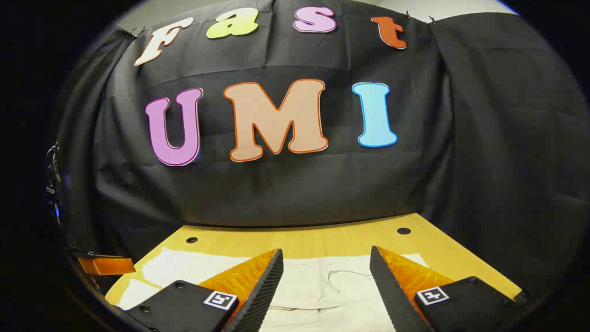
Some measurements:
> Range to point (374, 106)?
It's roughly 612mm from the lens.
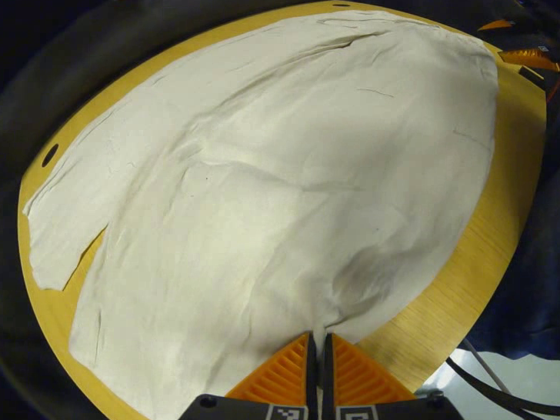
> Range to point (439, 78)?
It's roughly 200mm from the lens.
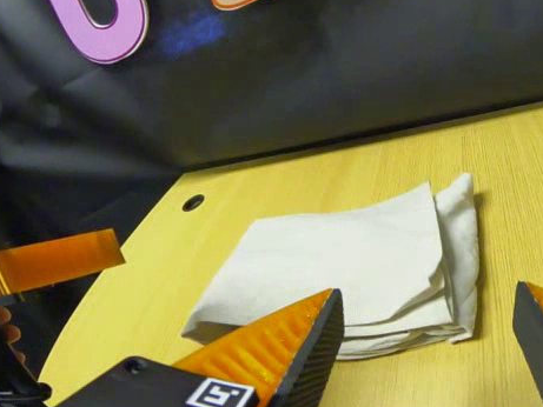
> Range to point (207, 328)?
It's roughly 393mm from the lens.
